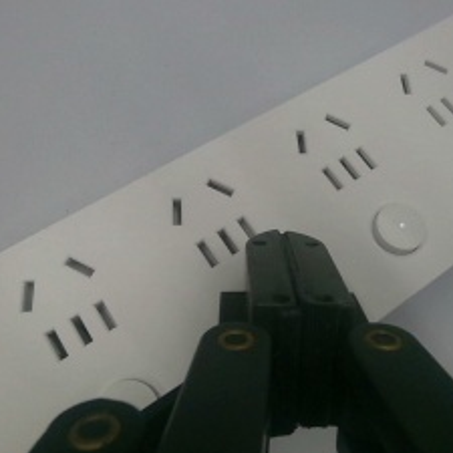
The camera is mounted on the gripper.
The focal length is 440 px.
(1) If you stood in front of the camera looking at it, would the round button at pixel column 397, row 222 be on your right?
Solution: no
(2) Which side edge of the frame is the round button at pixel column 397, row 222 closest to: right or left?
Solution: right
(3) What sign is the power strip at pixel column 395, row 166's horizontal offset from centre if leftward counts as positive, positive or negative?
Solution: negative
